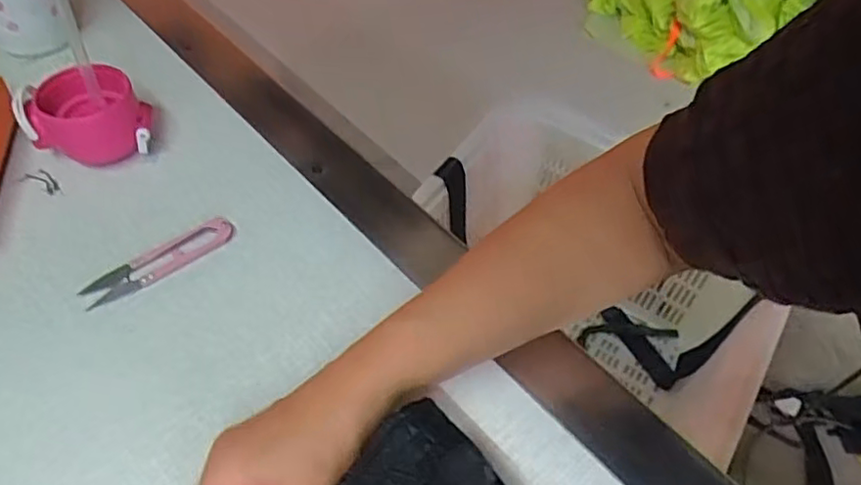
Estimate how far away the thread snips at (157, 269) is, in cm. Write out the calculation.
Edge pixels: (80, 295), (230, 221)
Real span: about 11.4 cm
Apparent span = sqrt((230 - 80)^2 + (295 - 221)^2) = 167 px
Focal length: about 640 px
Distance = focal length * real span / apparent span = 640 * 11.4 / 167 = 43.7 cm
